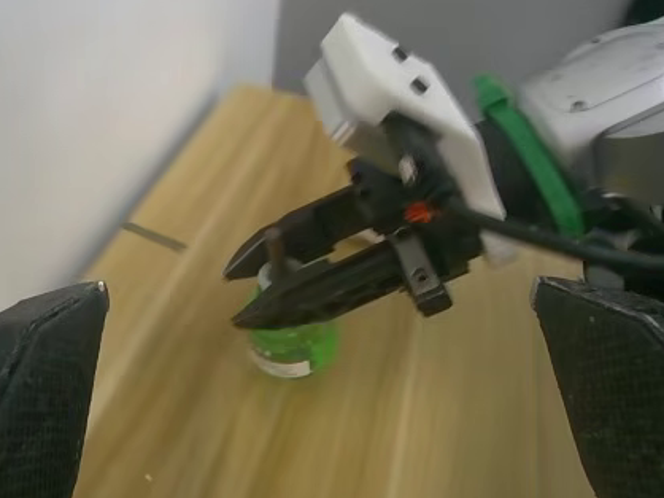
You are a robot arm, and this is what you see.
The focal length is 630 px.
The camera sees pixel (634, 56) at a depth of 24 cm.
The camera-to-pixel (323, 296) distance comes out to 26 cm.
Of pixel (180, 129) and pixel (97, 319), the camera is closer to pixel (97, 319).
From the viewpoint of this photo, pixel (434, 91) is 22 cm away.
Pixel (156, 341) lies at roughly 31 cm from the camera.
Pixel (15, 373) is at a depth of 7 cm.
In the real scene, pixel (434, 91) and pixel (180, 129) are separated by 31 cm, point to point.
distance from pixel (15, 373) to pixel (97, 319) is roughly 3 cm
